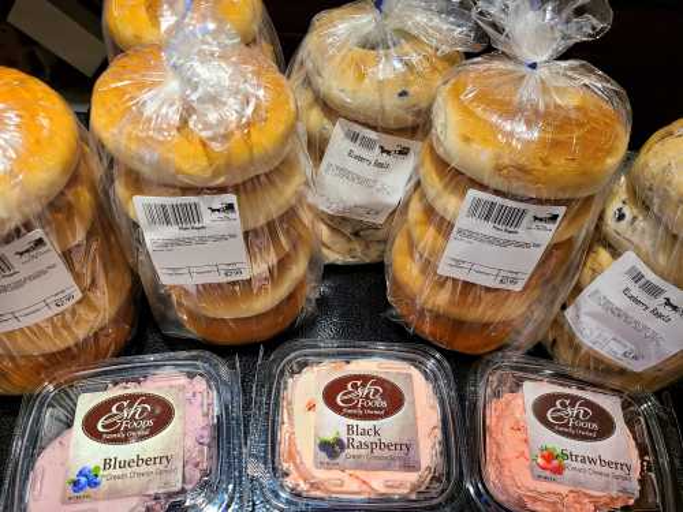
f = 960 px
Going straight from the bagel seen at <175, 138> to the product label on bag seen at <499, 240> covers 0.188 m.
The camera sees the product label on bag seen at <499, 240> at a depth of 0.543 m.
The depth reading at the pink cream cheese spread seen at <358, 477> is 0.532 m.
